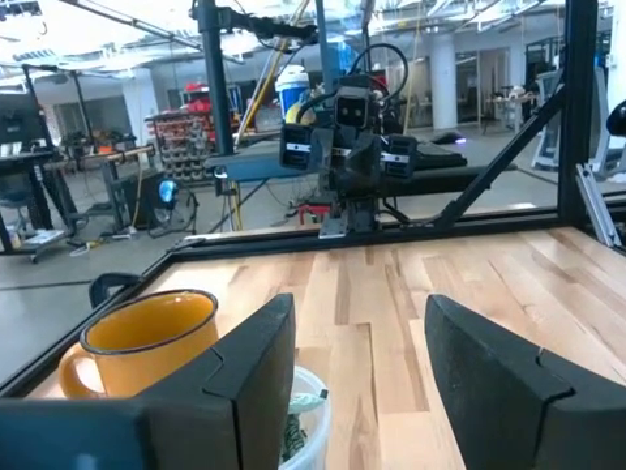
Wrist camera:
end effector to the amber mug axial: 12.5 cm.
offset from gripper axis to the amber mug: Left: 12.9 cm / down: 10.5 cm.
